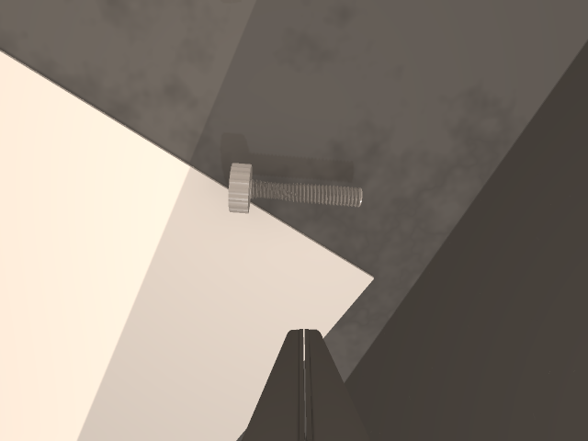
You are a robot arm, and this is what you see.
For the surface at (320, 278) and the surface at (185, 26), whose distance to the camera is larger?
surface at (320, 278)

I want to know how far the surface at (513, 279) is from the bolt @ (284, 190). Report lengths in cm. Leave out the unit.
36.6

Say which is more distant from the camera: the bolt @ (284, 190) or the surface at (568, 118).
surface at (568, 118)

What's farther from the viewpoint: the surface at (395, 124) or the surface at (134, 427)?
surface at (134, 427)

